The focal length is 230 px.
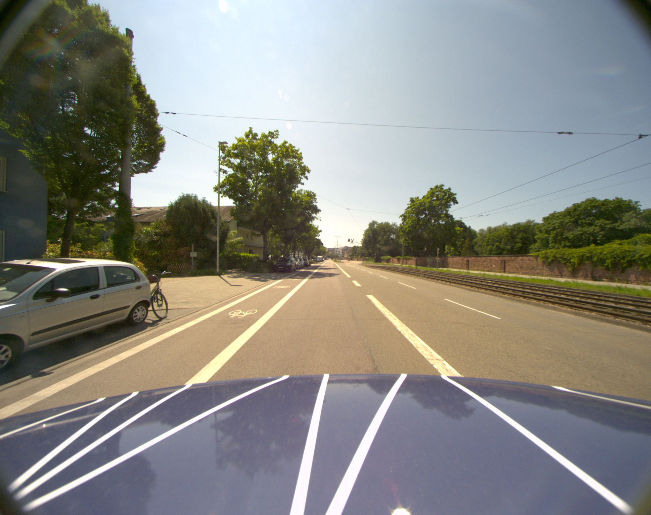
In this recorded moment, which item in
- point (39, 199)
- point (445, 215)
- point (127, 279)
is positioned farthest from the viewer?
point (445, 215)

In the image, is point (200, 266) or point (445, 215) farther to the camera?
point (445, 215)

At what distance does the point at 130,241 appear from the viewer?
9.62 m

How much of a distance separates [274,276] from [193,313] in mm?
12154

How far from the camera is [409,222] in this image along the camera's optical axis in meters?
45.8

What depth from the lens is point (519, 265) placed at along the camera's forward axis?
2441cm

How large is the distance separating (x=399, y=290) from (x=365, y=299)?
13.4 ft

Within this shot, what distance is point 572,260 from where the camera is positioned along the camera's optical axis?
18.7 meters

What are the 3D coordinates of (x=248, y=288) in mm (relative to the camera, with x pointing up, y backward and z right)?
(-1570, -12786, -4362)

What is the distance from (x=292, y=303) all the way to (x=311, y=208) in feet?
94.5

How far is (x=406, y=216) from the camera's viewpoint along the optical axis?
48.3m

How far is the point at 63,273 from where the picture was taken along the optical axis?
402 cm

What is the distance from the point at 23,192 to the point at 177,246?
9413mm

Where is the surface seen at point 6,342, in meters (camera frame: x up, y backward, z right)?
(-1.13, -3.13, -4.39)

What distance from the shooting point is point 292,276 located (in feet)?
64.4

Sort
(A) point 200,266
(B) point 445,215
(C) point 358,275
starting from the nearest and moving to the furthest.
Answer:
(A) point 200,266 < (C) point 358,275 < (B) point 445,215

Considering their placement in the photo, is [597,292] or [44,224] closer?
[44,224]

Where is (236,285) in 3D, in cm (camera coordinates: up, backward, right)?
(-148, -1362, -536)

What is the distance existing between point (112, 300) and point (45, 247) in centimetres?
924

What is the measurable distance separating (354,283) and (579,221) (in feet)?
241

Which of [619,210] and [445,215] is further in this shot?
[619,210]

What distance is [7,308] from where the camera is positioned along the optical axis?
3.33 meters

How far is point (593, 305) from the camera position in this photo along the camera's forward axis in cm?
1019
